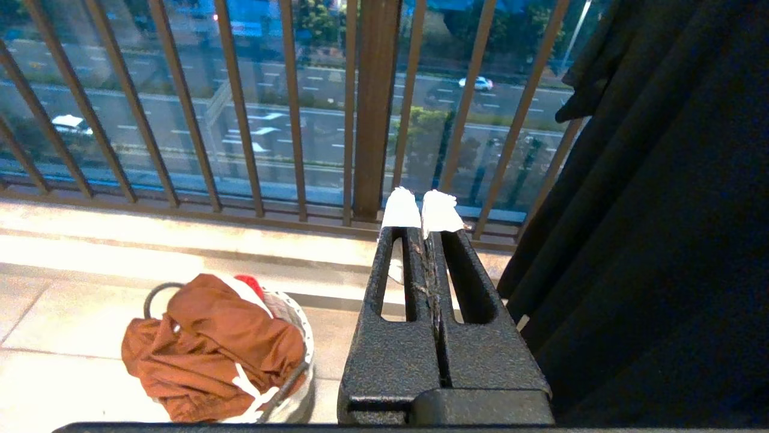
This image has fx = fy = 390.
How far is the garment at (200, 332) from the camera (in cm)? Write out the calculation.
True size ≈ 28.2 cm
Edge pixels: (173, 295), (251, 403)
Size in the image = √((251 - 173)² + (403 - 295)²) = 133 px
Distance from the camera = focal length × true size / size in the image = 390 × 28.2 / 133 = 82.7 cm
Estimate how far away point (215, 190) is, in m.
1.13
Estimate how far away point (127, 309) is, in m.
1.27
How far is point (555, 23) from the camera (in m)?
0.72
